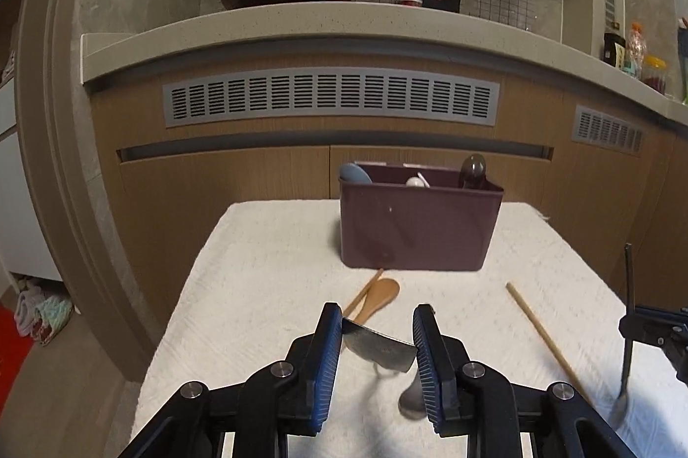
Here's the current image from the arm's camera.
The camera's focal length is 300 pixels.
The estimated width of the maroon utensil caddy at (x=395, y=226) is 7.0 inches.
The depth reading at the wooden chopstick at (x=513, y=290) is 13.0 inches.
